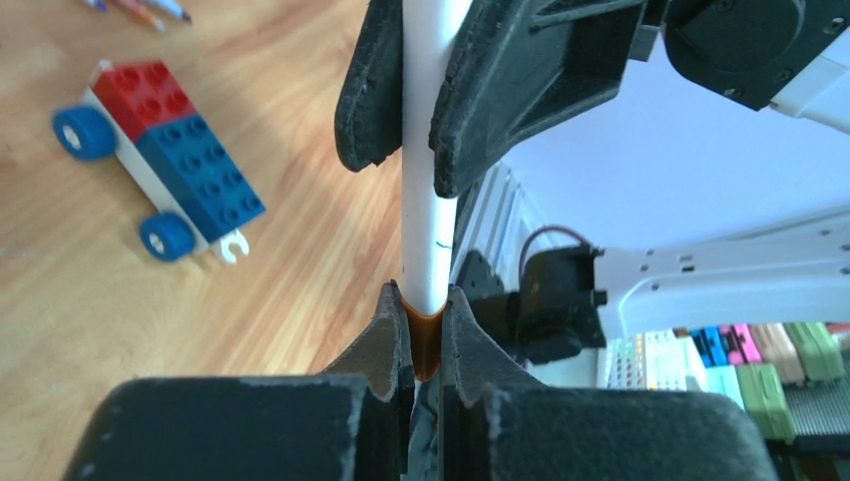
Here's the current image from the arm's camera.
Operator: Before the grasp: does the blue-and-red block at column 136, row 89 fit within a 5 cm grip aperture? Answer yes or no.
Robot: yes
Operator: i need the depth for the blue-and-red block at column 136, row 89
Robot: Maybe 21.1 cm.
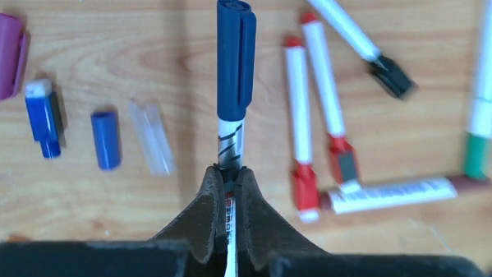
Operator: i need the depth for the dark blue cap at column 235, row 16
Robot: Maybe 11.2 cm.
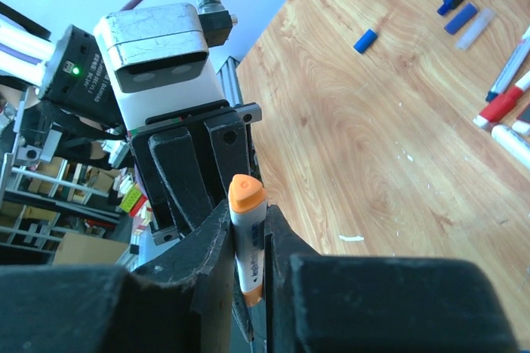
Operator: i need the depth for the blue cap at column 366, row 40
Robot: Maybe 43.1 cm.
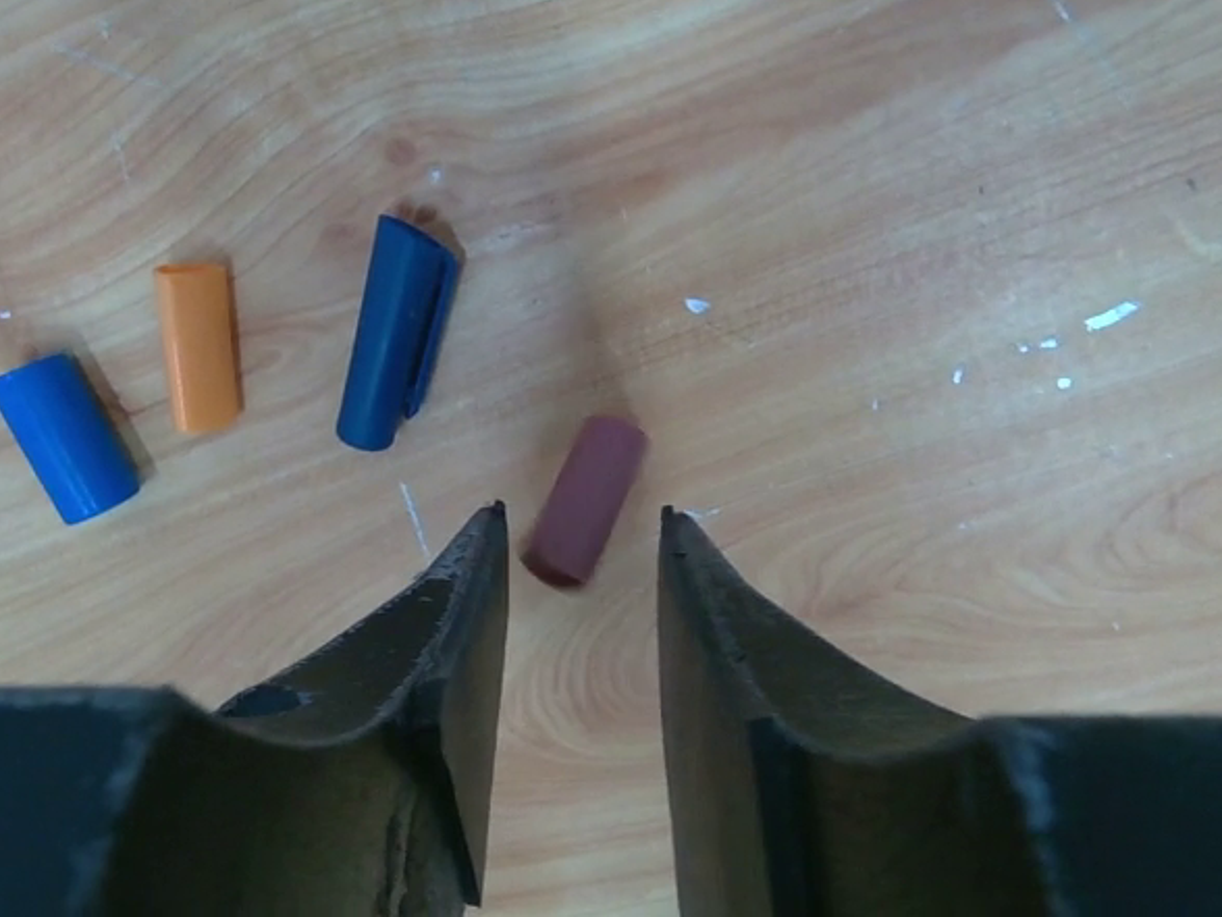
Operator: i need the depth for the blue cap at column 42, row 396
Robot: Maybe 16.7 cm.
